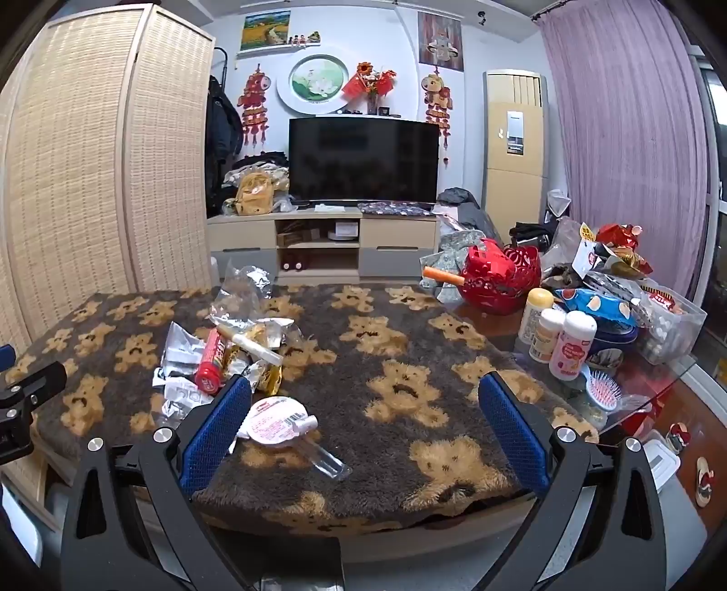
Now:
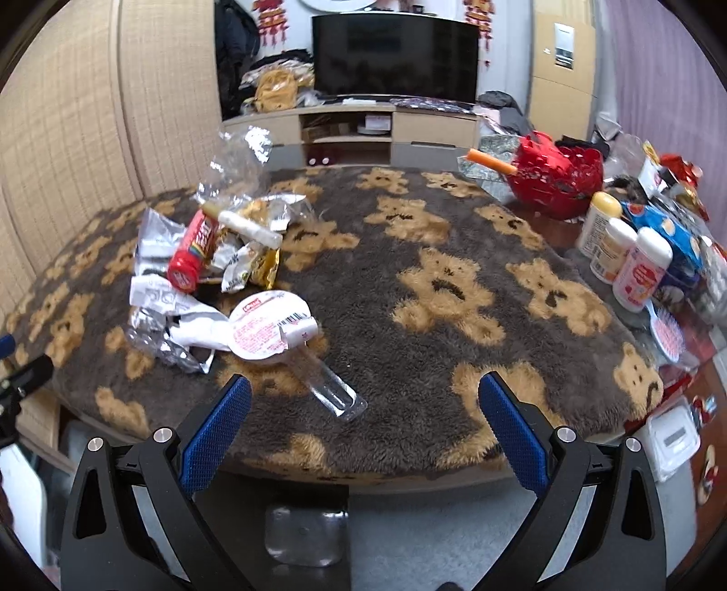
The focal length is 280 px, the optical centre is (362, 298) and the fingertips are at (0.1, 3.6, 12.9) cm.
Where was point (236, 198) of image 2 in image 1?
[242, 321]
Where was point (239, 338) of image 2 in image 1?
[256, 429]
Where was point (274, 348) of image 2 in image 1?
[284, 436]
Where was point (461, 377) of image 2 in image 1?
[416, 450]
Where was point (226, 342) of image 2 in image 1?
[246, 432]
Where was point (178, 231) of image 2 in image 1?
[195, 342]
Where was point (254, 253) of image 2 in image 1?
[262, 369]
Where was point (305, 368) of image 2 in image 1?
[307, 450]
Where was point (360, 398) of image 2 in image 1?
[346, 466]
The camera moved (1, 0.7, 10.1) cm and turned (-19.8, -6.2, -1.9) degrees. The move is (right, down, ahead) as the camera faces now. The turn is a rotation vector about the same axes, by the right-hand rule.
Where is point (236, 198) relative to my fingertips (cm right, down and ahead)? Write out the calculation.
Same point in image 1: (242, 321)
Lens distortion: too large to triangulate
Depth ≈ 26.2 cm
Right of the camera ≈ -13.4 cm
Down from the camera ≈ -10.6 cm
Offset = (right, down, depth) − fingertips = (-13.4, -10.6, 26.2) − (0.1, 3.6, 12.9) = (-13.5, -14.2, 13.3) cm
If I closed now, would that point be between the fingertips? no
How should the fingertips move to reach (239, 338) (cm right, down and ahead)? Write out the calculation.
Same point in image 1: (256, 429)
Lens distortion: too large to triangulate
Depth ≈ 20.1 cm
Right of the camera ≈ -9.6 cm
Down from the camera ≈ 3.1 cm
Offset = (right, down, depth) − fingertips = (-9.6, 3.1, 20.1) − (0.1, 3.6, 12.9) = (-9.7, -0.5, 7.2) cm
If I closed now, would that point be between the fingertips? no
